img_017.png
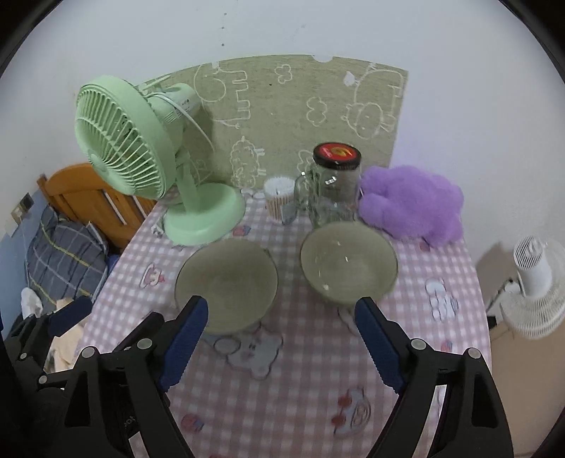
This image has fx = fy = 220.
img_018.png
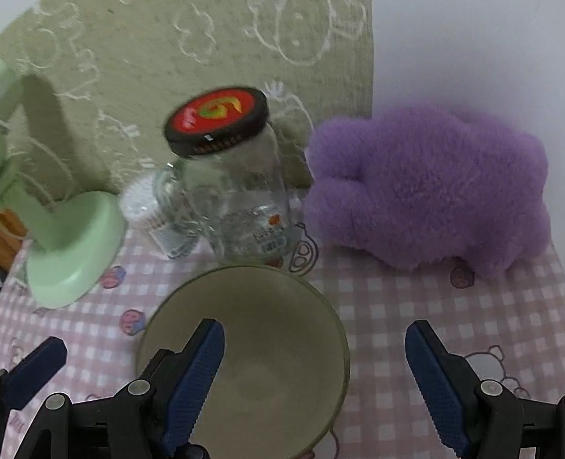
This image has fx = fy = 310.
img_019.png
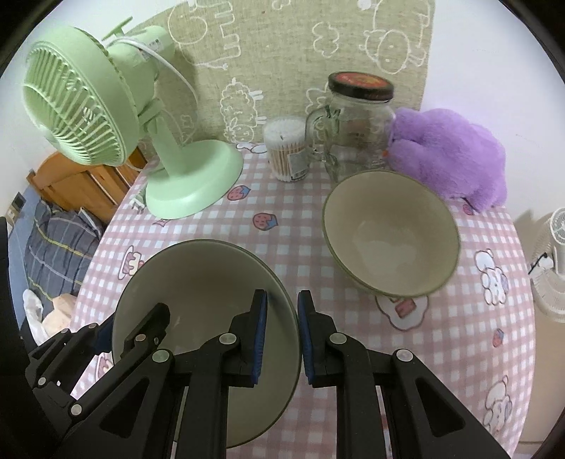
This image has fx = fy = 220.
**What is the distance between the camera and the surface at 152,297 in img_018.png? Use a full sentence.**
The camera depth at the surface at 152,297 in img_018.png is 0.273 metres.

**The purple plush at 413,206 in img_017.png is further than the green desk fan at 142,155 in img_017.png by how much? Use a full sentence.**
Along the viewing axis, the purple plush at 413,206 in img_017.png lies beyond the green desk fan at 142,155 in img_017.png by 0.123 metres.

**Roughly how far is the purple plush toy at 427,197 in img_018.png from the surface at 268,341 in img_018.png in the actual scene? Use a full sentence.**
As the crow flies, the purple plush toy at 427,197 in img_018.png to the surface at 268,341 in img_018.png is 0.150 metres.

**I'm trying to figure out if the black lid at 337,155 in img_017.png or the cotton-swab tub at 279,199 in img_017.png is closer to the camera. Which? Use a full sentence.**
Comparing how far the black lid at 337,155 in img_017.png and the cotton-swab tub at 279,199 in img_017.png are from the camera, the nearer is the black lid.

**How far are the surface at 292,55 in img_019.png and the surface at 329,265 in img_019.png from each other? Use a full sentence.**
The distance from the surface at 292,55 in img_019.png to the surface at 329,265 in img_019.png is 0.278 metres.

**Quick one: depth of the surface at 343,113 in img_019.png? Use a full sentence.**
The distance from the camera to the surface at 343,113 in img_019.png comes out to 0.190 metres.

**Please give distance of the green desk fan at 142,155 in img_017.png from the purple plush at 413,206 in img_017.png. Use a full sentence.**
The distance of the green desk fan at 142,155 in img_017.png from the purple plush at 413,206 in img_017.png is about 0.398 metres.

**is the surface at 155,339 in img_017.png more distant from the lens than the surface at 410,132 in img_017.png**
No

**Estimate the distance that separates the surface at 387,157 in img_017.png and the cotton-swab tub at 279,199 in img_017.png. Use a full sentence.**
The distance of the surface at 387,157 in img_017.png from the cotton-swab tub at 279,199 in img_017.png is about 0.220 metres.

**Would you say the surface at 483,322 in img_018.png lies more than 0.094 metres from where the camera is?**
Yes

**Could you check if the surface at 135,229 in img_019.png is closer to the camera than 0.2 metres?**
No

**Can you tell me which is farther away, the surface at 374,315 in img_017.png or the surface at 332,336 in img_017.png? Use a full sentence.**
Looking at the surface at 374,315 in img_017.png and the surface at 332,336 in img_017.png, the one further back is the surface at 332,336 in img_017.png.

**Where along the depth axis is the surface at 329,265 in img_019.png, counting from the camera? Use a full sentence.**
Relative to the camera, the surface at 329,265 in img_019.png sits at a depth of 0.221 metres.

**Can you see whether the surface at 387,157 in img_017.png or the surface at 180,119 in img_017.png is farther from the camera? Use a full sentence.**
Of the pair the surface at 387,157 in img_017.png and the surface at 180,119 in img_017.png, the one farther out is the surface at 387,157 in img_017.png.

